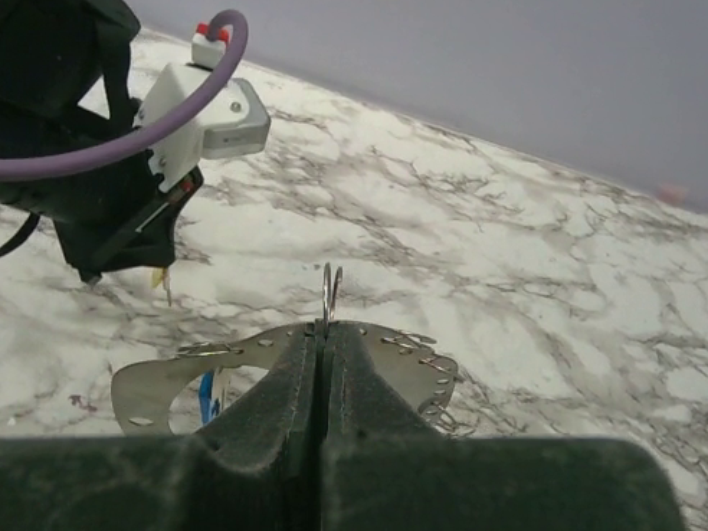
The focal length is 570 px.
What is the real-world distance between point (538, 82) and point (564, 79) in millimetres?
30

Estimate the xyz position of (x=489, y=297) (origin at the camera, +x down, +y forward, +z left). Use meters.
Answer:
(0.032, 0.577, -0.139)

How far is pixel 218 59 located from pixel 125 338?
0.903 feet

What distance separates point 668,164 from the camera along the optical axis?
698 mm

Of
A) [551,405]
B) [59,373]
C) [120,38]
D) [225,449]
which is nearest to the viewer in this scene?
[225,449]

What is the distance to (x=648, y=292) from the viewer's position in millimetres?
617

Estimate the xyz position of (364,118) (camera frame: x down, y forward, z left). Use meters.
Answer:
(-0.189, 0.729, -0.014)

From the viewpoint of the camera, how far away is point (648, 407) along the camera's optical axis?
0.525 m

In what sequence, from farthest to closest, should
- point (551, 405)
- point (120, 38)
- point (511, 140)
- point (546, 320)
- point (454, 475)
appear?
point (511, 140)
point (546, 320)
point (551, 405)
point (120, 38)
point (454, 475)

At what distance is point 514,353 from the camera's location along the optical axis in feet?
1.769

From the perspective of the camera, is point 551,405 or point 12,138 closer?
point 12,138

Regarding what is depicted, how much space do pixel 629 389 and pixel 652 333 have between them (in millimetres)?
82

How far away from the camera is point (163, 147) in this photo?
12.79 inches

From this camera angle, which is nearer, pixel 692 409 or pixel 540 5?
pixel 692 409

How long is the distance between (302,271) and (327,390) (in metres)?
0.464

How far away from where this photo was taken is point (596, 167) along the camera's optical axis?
0.733 m

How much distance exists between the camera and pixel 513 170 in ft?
2.329

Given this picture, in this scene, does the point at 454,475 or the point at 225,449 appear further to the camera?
the point at 225,449

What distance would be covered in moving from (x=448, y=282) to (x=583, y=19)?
32.3 centimetres

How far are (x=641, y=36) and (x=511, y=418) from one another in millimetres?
429

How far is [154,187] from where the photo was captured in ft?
1.073

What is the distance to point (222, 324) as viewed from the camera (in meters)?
0.509

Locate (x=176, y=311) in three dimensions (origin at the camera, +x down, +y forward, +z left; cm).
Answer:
(4.2, 51.0, 16.1)
